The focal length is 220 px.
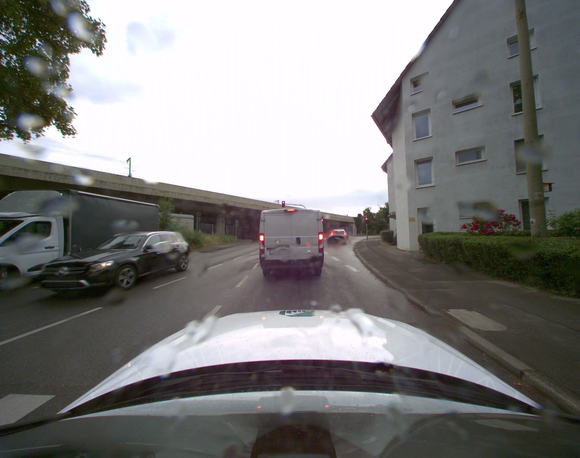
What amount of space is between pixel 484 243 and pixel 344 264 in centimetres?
484

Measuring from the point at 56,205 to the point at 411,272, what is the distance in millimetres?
12329

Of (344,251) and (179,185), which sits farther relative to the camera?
(179,185)

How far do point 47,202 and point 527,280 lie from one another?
14.3 metres

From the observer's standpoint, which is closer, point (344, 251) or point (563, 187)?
point (563, 187)

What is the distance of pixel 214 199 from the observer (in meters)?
32.9

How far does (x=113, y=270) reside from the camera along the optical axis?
5.94m

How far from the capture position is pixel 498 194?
33.4 feet

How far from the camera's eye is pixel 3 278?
6.18 meters

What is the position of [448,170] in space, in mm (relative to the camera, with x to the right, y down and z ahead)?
(8081, -2949, 11319)

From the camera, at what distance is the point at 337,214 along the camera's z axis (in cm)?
6281

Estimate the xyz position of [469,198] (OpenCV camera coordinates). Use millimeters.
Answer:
(8729, -1413, 10797)

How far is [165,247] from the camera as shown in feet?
24.9

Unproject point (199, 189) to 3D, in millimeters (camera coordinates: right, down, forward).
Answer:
(-13552, -5365, 31243)

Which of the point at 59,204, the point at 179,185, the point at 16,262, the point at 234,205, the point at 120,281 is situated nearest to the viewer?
the point at 120,281

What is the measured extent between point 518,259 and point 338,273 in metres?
4.64

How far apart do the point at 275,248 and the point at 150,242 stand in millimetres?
4622

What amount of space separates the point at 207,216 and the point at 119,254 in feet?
128

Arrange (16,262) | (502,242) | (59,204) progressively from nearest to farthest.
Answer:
(502,242) < (16,262) < (59,204)

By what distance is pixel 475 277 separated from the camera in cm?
594

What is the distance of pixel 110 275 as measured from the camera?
19.1 feet

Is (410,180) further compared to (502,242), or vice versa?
(410,180)

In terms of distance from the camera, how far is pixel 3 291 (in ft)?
20.1
